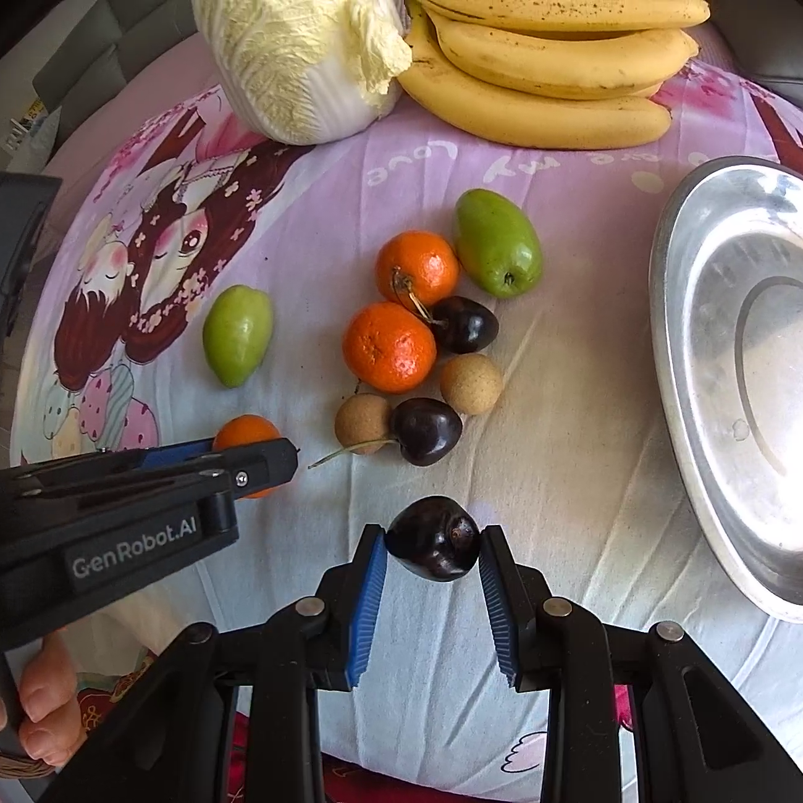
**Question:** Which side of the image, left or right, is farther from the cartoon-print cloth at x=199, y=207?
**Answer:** right

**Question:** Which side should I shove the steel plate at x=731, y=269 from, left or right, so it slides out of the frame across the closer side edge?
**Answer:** left

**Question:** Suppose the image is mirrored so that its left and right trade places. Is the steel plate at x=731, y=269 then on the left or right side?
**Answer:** left

